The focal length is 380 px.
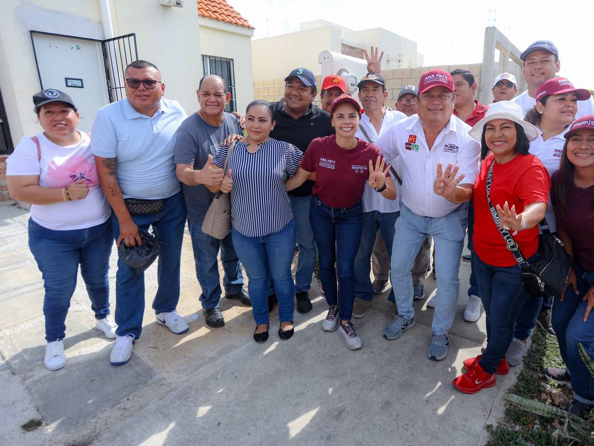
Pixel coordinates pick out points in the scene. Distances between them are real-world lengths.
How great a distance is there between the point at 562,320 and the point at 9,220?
7.15 meters

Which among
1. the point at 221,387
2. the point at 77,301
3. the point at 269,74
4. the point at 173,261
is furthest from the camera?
the point at 269,74

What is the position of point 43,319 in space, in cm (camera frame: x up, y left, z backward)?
(-89, 234, -355)

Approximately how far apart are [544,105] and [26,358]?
4.32 m

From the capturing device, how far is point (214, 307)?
355 cm

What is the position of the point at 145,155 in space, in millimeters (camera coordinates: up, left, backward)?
(504, 1135, -2868)

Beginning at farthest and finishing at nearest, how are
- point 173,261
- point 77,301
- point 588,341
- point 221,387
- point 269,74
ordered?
1. point 269,74
2. point 77,301
3. point 173,261
4. point 221,387
5. point 588,341

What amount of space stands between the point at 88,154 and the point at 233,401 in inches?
80.1

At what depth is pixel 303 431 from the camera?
7.67ft

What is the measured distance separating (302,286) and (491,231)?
1.94 m

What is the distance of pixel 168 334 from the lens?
3376mm

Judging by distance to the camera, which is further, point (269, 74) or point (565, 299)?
point (269, 74)

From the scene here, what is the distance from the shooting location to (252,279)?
321 centimetres

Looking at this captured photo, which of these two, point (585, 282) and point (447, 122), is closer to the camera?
point (585, 282)

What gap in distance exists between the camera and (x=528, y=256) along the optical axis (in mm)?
2339

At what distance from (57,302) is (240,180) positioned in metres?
1.65

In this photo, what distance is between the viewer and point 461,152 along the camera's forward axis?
2.77 m

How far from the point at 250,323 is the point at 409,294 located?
4.80 feet

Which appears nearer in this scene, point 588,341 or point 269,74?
point 588,341

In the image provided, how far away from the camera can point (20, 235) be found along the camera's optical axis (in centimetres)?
547

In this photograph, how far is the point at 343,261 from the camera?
10.5 feet

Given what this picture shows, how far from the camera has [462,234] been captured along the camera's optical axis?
9.65 ft

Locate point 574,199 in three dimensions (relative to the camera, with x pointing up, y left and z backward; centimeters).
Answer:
(14, -165, -224)
